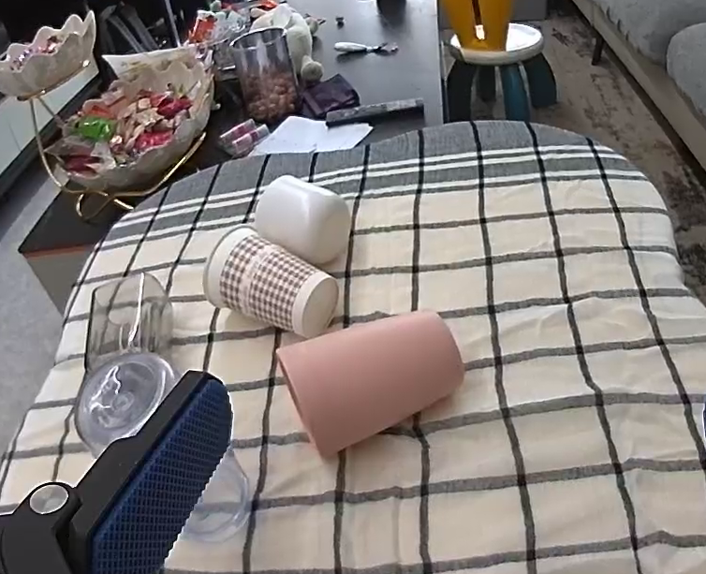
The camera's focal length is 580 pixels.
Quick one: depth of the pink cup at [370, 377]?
About 13.3in.
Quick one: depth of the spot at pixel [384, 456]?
About 14.2in.
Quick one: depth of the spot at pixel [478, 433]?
About 14.0in.
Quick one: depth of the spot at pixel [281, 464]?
About 14.7in.
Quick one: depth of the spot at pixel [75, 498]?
About 3.0in.
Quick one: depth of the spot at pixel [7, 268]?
About 63.1in.
